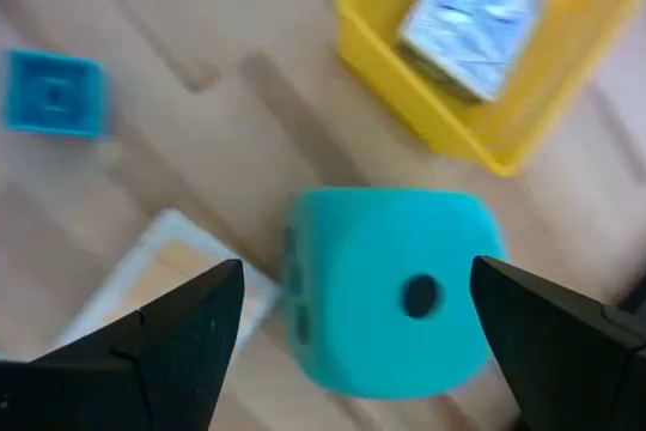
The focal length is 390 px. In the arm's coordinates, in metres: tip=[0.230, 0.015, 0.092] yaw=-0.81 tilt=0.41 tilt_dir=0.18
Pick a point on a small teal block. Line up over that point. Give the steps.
Small teal block: pixel (384, 246)
Where the gripper would land: (342, 263)
Offset right in the picture ≈ 0.015 m
Offset up in the picture ≈ 0.006 m
Picture right, in the arm's axes = (cos(yaw), sin(yaw)) = (cos(-0.81), sin(-0.81)) = (0.689, -0.724)
Picture up, in the arm's axes = (-sin(yaw), cos(yaw)) = (0.724, 0.689)
Move = offset right × picture right + offset up × picture up = 0.015 × (0.689, -0.724) + 0.006 × (0.724, 0.689) = (0.015, -0.007) m
New position = tip + move = (0.230, 0.015) + (0.015, -0.007) = (0.245, 0.008) m
Distance to move = √(0.015² + (-0.007)²) = 0.017 m
Lined up already (within 0.02 m)? 0.017 < 0.02, so yes
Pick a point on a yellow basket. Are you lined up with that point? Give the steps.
Yellow basket: pixel (488, 133)
Where the gripper would land: (342, 263)
Offset right in the picture ≈ 0.099 m
Offset up in the picture ≈ 0.060 m
Picture right, in the arm's axes = (cos(yaw), sin(yaw)) = (cos(-0.81), sin(-0.81)) = (0.689, -0.724)
Picture up, in the arm's axes = (-sin(yaw), cos(yaw)) = (0.724, 0.689)
Move = offset right × picture right + offset up × picture up = 0.099 × (0.689, -0.724) + 0.060 × (0.724, 0.689) = (0.112, -0.030) m
New position = tip + move = (0.230, 0.015) + (0.112, -0.030) = (0.342, -0.015) m
Distance to move = √(0.112² + (-0.030)²) = 0.116 m
Lined up (within 0.02 m)? 0.116 ≥ 0.02, so no
